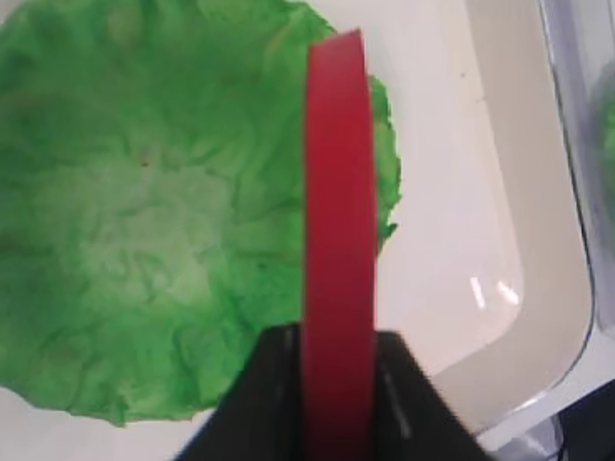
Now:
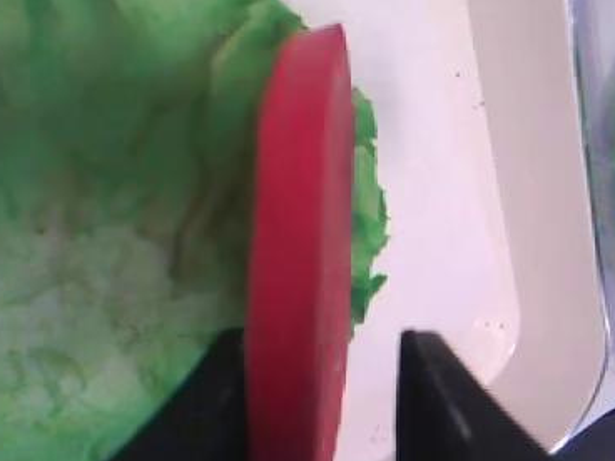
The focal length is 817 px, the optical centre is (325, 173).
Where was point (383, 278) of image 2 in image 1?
[395, 225]
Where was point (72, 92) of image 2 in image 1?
[168, 68]
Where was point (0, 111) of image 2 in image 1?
[121, 78]
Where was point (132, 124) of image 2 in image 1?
[208, 93]
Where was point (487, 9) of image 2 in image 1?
[482, 22]
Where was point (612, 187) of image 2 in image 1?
[598, 172]
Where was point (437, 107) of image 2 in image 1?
[444, 99]
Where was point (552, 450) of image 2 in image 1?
[547, 389]
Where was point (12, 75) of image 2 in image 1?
[130, 55]
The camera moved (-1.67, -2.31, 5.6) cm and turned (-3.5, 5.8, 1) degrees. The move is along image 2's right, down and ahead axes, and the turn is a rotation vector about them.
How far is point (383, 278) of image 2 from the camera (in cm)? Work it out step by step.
In image 1: (395, 225)
Lens distortion: small
Corrected for the turn = (395, 225) rotated by (3.5, -5.8, -1) degrees = (313, 174)
Shift in y = 174 - 278 = -104 px
Pixels from centre = 174 - 173 = 1 px
Depth = (focal length * move down - pixels from centre * move ahead) / shift = (817 * (-2.31) - 1 * 5.6) / (-104) = (-1887.27 - 5.6) / (-104) = -1892.87 / (-104) = 18.2 cm
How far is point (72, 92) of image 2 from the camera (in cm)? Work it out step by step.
In image 1: (168, 68)
Lens distortion: small
Corrected for the turn = (168, 68) rotated by (3.5, -5.8, -1) degrees = (76, 17)
Shift in y = 17 - 92 = -75 px
Pixels from centre = 17 - 173 = -156 px
Depth = (focal length * move down - pixels from centre * move ahead) / shift = (817 * (-2.31) - (-156) * 5.6) / (-75) = (-1887.27 - (-873.6)) / (-75) = -1013.67 / (-75) = 13.5 cm
